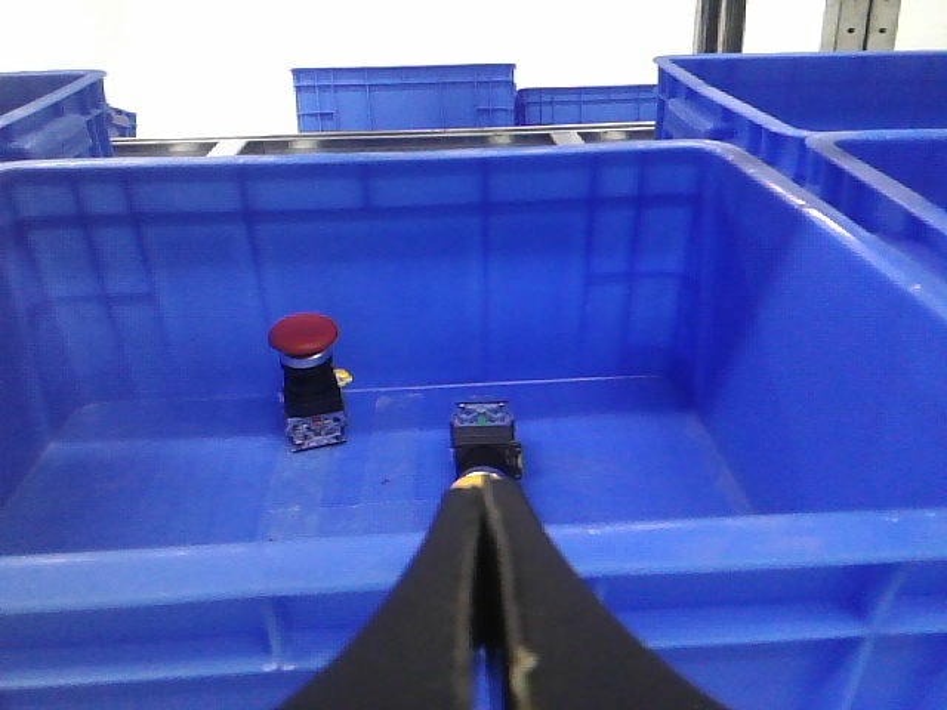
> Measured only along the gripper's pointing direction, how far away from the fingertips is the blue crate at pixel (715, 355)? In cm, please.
about 28.3 cm
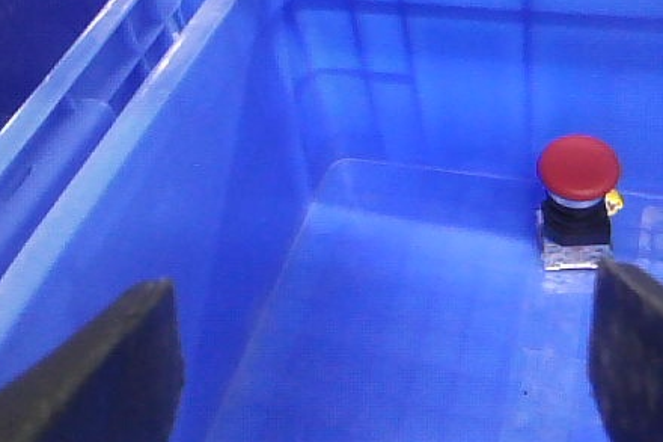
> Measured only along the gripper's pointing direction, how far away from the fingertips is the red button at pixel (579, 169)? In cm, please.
about 21.5 cm
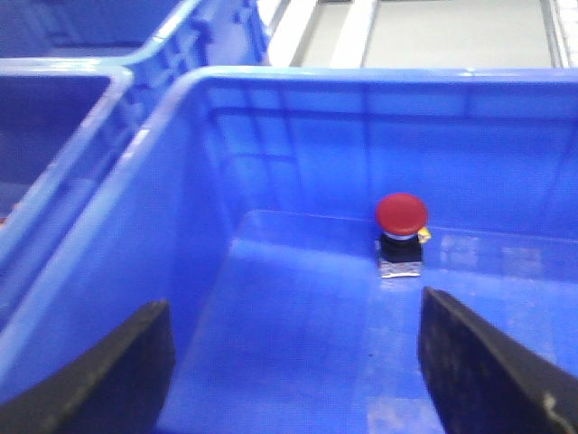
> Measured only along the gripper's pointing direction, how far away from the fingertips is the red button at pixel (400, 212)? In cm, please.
about 20.2 cm
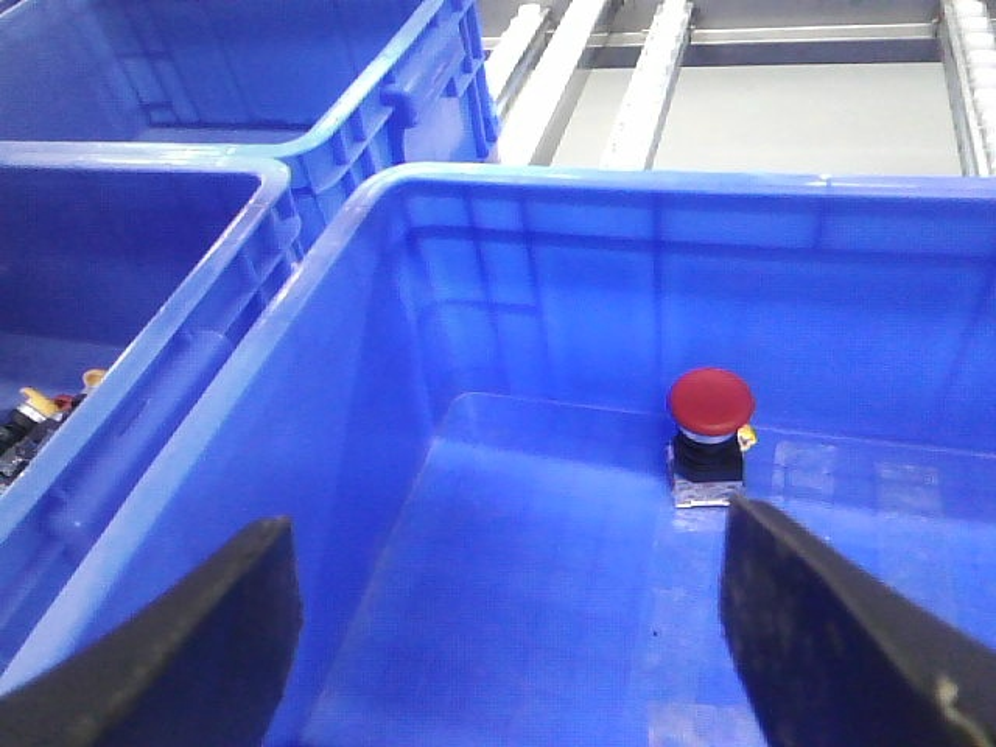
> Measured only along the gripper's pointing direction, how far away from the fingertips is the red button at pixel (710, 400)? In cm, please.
about 21.6 cm
